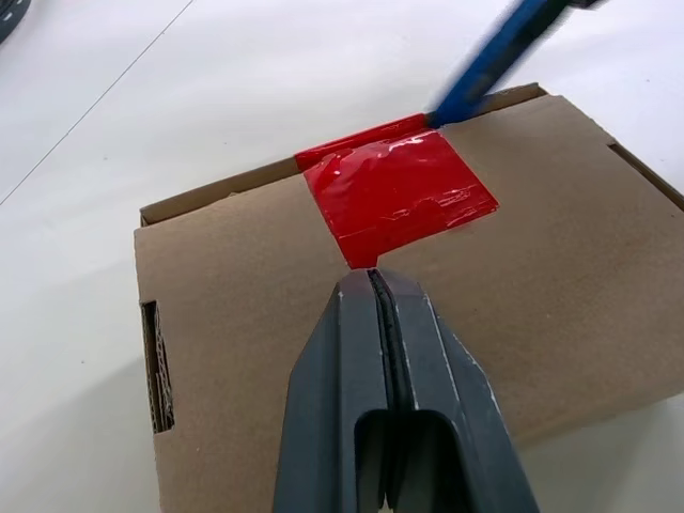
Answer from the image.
What's the distance from my viewpoint to the red tape @ column 398, row 196? [cm] Tell me briefly. 12.6 cm or so.
Tell me how far it is between the red tape @ column 398, row 196 and the cardboard @ column 213, row 321. [cm] Tell me briefly. roughly 6.3 cm
Find the depth of point column 402, row 241. [cm] Tell me briefly. About 11.6 cm.
How far from the camera would you say point column 453, row 171 is? [cm] Answer in a sentence. It's roughly 13.1 cm from the lens.
What is the range offset of point column 228, row 372 behind point column 402, row 313? [cm] Tell me briefly. Roughly 2.6 cm.
